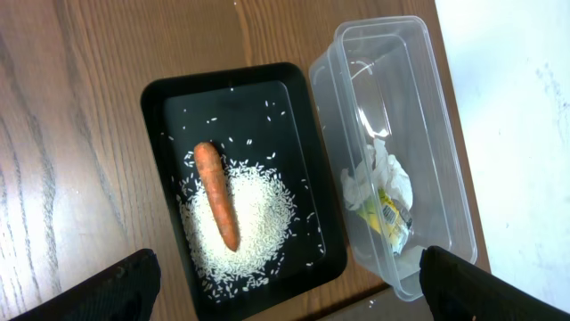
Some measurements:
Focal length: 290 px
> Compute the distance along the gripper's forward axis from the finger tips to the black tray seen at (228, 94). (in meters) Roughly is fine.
~0.29 m
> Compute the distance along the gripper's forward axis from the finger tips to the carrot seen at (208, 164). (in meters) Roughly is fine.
~0.21 m
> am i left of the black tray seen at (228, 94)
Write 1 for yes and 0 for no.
0
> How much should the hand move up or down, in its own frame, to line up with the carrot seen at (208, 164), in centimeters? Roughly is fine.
Down: 7 cm
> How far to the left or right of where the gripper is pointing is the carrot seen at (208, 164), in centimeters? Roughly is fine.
Left: 9 cm
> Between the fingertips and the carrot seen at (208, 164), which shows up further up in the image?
The carrot seen at (208, 164)
